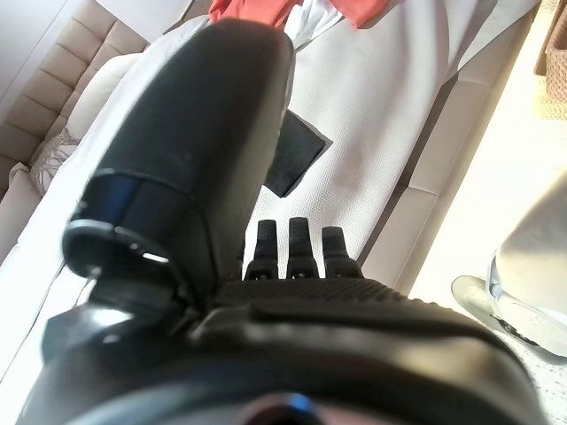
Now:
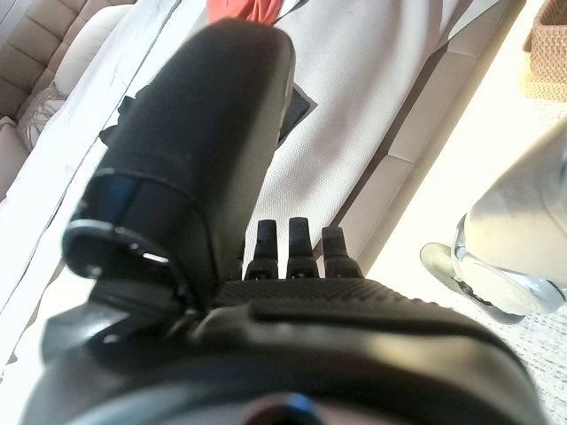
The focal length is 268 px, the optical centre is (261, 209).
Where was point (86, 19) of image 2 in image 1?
[97, 68]
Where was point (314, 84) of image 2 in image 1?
[327, 123]
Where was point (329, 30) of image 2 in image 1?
[338, 70]
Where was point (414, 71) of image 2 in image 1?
[427, 102]
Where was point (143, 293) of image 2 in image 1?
on the gripper
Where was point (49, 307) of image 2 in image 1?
hidden
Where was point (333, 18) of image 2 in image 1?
[342, 58]
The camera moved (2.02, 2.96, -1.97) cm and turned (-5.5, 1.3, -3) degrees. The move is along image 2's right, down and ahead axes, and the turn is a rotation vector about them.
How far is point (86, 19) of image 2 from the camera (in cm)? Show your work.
Same point in image 1: (97, 68)
Lens distortion: small
Without the rotation = (97, 68) rotated by (5.5, -1.3, 3) degrees = (87, 21)
Disparity in y = 21 − 19 = 2 px, too small to triangulate
Depth ≈ 139.1 cm
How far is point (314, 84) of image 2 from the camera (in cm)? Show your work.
Same point in image 1: (327, 123)
Lens distortion: small
Without the rotation = (327, 123) rotated by (5.5, -1.3, 3) degrees = (328, 98)
Disparity in x = 328 − 314 = 14 px
Pixels from centre = 328 − 261 = 67 px
Depth = (focal length × move right − pixels from centre × move ahead) / disparity = (268 × 2.02 − 67 × (-1.97)) / 14 = (541.36 − (-131.99)) / 14 = 673.35 / 14 = 48.1 cm
